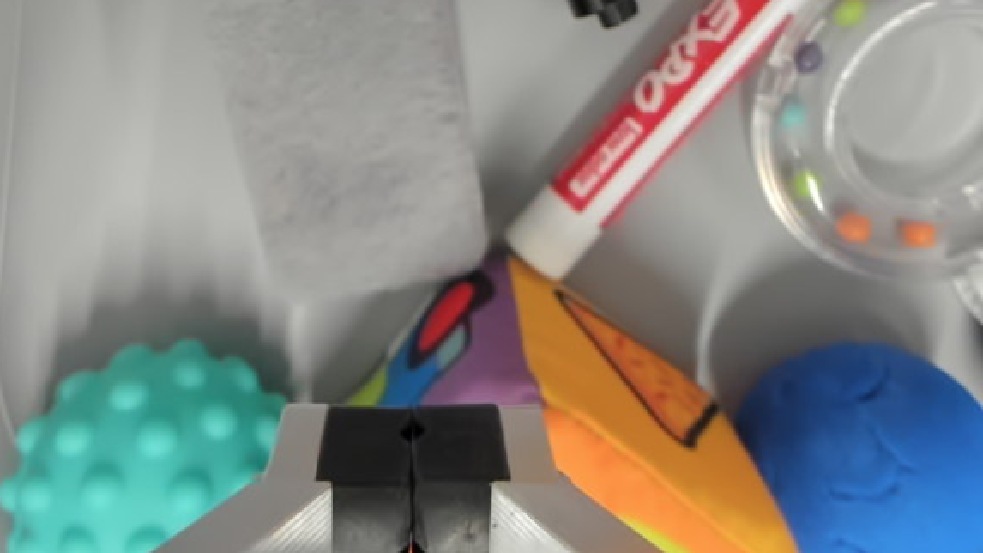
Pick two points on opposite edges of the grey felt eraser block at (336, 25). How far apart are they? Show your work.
Actual size ≈ 5.0 cm
Edge pixels: (218, 46), (449, 5)
Size in the image = √((449 − 218)² + (46 − 5)²) = 235 px
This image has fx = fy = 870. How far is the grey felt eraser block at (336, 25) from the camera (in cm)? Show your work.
Depth = focal length × actual size / size in the image = 870 × 5.0 / 235 = 18.5 cm
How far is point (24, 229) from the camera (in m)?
0.214
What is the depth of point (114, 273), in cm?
23.0
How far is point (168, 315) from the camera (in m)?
0.235
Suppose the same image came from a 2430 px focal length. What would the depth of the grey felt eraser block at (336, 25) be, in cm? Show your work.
Depth = focal length × actual size / size in the image = 2430 × 5.0 / 235 = 51.7 cm
